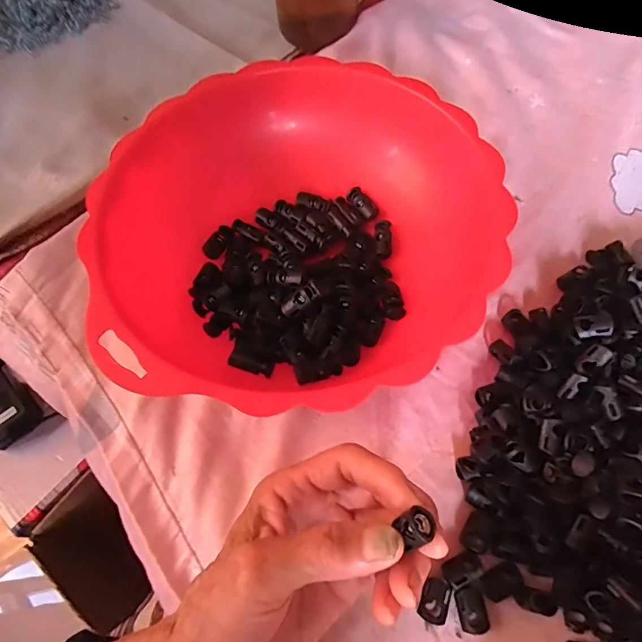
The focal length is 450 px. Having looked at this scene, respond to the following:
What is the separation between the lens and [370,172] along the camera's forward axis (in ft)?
1.116

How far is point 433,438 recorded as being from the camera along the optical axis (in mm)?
269

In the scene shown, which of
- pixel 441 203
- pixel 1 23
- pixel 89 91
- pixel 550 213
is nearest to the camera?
pixel 441 203

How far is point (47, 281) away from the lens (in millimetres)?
329

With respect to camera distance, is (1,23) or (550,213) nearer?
(550,213)

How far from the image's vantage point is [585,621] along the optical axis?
222 mm

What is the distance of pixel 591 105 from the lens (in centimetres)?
37.6

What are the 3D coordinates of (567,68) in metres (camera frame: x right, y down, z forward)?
(0.216, -0.221, 0.396)

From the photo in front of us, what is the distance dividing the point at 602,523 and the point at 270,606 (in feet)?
0.534

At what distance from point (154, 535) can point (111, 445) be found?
0.201ft

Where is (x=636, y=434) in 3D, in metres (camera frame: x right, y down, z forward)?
(0.164, 0.059, 0.235)

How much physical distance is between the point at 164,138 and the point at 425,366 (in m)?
0.220

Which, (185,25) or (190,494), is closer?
(190,494)

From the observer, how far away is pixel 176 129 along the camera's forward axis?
296mm

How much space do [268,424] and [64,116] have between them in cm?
32.5

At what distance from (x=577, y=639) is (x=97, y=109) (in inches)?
19.56

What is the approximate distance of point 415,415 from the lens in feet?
0.909

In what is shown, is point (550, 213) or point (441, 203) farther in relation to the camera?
point (550, 213)

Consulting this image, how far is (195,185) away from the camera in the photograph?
317mm

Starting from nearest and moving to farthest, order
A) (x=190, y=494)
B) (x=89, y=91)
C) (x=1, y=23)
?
(x=190, y=494) < (x=89, y=91) < (x=1, y=23)

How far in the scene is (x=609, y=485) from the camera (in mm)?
219

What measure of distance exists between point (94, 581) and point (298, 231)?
0.479 m

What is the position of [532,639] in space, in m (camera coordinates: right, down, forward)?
(0.104, 0.157, 0.223)
